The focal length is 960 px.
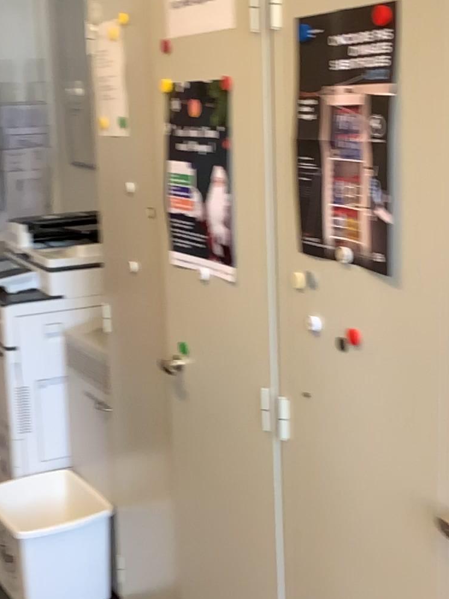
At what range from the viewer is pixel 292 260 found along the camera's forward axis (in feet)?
6.11

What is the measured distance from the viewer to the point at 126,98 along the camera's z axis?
256cm

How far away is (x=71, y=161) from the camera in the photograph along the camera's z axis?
455 centimetres

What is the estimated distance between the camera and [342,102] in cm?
164

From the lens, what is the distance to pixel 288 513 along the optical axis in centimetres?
201

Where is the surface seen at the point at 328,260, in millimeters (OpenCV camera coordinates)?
(189, -70, 1755)

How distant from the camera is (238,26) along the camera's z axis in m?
1.91

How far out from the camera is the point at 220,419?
2222mm

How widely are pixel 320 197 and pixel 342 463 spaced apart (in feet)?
1.61

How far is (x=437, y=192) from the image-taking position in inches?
56.8

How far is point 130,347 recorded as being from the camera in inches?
108

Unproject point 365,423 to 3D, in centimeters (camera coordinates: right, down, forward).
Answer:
(25, 22, 171)

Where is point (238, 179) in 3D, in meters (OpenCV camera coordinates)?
(0.03, -0.25, 2.01)
